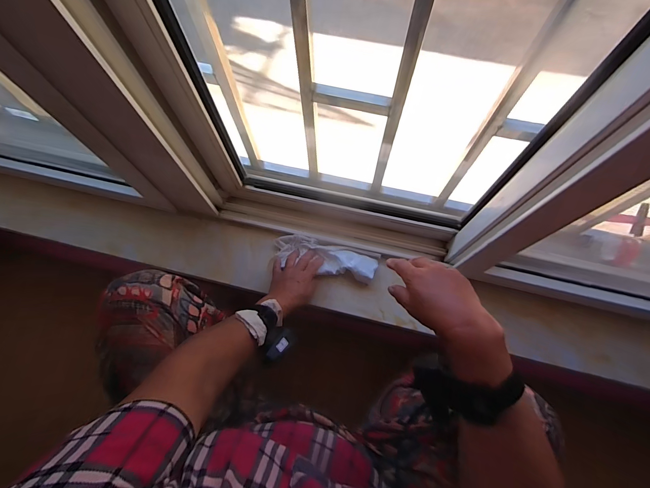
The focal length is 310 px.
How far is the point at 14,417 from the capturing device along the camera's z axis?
3.590ft

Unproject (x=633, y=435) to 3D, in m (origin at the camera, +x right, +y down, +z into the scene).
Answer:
(0.820, 0.509, 0.829)

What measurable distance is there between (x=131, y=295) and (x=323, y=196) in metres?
0.483

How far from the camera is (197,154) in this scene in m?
0.578

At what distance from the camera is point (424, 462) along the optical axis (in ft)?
1.245

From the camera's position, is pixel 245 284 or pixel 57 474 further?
pixel 245 284

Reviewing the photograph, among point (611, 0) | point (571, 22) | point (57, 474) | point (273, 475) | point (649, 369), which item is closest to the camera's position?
point (57, 474)

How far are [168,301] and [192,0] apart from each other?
42.0 centimetres

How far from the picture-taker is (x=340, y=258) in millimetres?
664

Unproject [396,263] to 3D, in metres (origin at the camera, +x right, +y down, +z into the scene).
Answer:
(0.097, 0.026, 0.420)

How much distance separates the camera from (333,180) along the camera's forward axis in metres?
0.820

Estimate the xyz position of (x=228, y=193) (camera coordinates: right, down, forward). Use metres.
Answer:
(-0.224, -0.117, 0.724)

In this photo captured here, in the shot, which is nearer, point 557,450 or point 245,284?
point 557,450

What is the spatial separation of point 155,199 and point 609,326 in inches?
39.42

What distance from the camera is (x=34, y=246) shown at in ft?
3.367

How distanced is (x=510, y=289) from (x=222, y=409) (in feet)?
1.994

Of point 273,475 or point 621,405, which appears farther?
point 621,405

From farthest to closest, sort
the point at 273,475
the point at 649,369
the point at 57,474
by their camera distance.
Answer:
the point at 649,369 → the point at 273,475 → the point at 57,474

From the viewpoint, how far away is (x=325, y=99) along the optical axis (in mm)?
564

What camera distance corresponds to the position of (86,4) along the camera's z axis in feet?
1.100

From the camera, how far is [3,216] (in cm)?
76.8

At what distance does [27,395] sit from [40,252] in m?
0.530

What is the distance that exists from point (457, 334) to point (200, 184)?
21.60 inches
